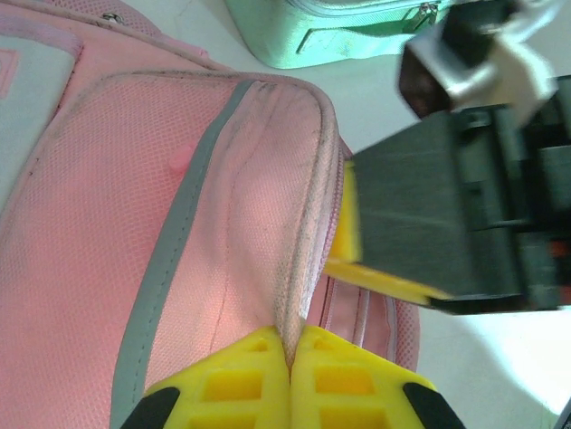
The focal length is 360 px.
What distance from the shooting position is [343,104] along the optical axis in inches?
15.07

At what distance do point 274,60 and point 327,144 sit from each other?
0.917 ft

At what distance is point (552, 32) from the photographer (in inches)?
17.78

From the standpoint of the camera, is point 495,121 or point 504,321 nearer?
point 495,121

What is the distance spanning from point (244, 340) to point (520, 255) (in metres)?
0.087

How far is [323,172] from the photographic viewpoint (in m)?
0.107

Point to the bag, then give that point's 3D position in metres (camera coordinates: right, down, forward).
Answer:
(131, 197), at (-0.071, -0.008, 0.163)

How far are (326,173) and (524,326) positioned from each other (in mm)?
415

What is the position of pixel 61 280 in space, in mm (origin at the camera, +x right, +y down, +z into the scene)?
(-102, 30, 161)

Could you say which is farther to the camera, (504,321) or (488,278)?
(504,321)

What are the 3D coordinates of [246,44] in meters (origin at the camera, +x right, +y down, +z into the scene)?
(-0.040, -0.173, 0.361)

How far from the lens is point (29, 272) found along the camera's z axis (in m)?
0.163

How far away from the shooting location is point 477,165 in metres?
0.113

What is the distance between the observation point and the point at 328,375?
0.071m

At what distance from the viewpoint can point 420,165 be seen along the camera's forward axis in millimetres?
112

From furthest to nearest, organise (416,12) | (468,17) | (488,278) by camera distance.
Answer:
(416,12) > (468,17) > (488,278)

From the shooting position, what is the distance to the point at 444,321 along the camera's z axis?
0.365 metres

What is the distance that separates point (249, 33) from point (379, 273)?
315 mm
